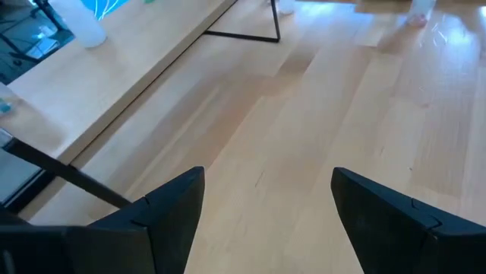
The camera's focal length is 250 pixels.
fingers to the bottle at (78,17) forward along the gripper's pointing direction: 233 millimeters.
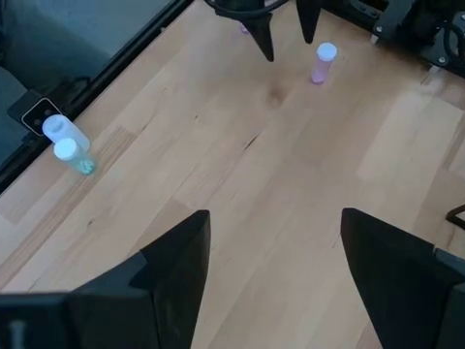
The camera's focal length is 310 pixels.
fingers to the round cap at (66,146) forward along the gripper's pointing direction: 259 millimeters.
